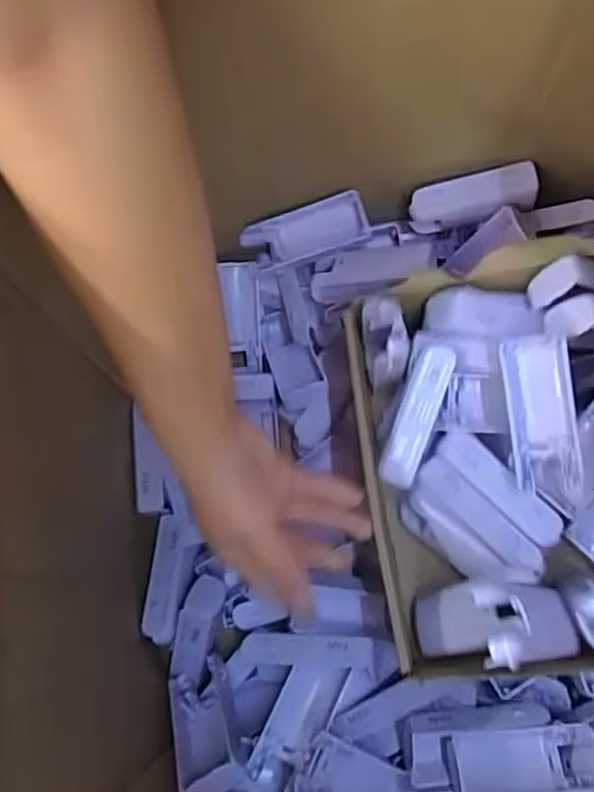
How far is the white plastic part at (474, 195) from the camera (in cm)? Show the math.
Edges: (409, 214), (539, 181)
Real size ≈ 11.6 cm
Size in the image = sqrt((539 - 409)^2 + (214 - 181)^2) = 134 px
Focal length ≈ 680 px
Depth = focal length * real size / size in the image = 680 * 11.6 / 134 = 58.9 cm
